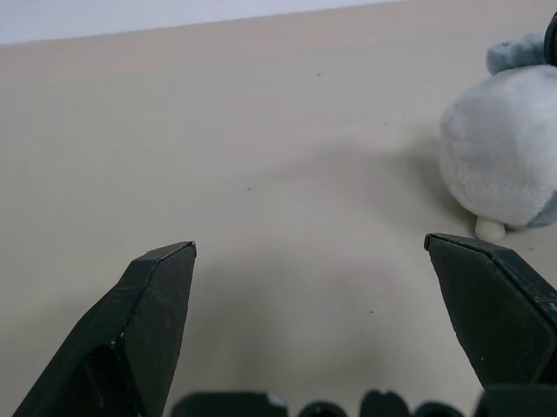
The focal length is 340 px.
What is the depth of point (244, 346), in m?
0.118
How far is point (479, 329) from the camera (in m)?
0.078
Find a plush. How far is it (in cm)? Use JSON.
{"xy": [506, 148], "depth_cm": 14.7}
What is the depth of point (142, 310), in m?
0.067
